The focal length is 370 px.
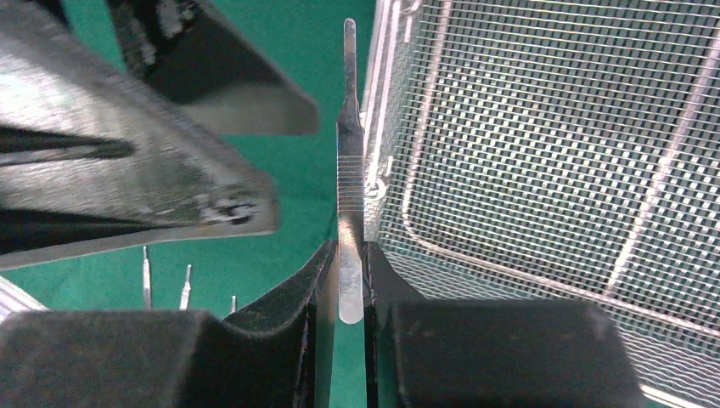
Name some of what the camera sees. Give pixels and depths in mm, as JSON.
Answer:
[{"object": "scalpel handle", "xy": [348, 153], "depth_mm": 131}]

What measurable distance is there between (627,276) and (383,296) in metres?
0.241

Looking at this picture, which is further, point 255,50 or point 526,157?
point 526,157

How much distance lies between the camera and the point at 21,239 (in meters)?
0.083

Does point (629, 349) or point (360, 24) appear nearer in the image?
point (629, 349)

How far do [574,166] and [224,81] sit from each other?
0.221 meters

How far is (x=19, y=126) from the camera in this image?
3.01 inches

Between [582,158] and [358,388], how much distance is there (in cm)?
28.4

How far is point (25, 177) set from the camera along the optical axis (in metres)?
0.082

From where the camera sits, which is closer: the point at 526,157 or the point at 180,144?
the point at 180,144

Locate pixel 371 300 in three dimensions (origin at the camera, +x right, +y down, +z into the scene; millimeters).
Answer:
(1, 22, 85)

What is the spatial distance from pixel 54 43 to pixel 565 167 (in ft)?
0.867

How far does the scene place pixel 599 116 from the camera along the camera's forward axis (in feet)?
0.770

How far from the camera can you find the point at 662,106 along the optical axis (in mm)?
222

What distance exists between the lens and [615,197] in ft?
0.794

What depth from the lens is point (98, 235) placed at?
87 millimetres

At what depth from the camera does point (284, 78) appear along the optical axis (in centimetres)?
14.8

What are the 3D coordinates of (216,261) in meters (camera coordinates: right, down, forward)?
(-0.157, 0.062, 0.386)
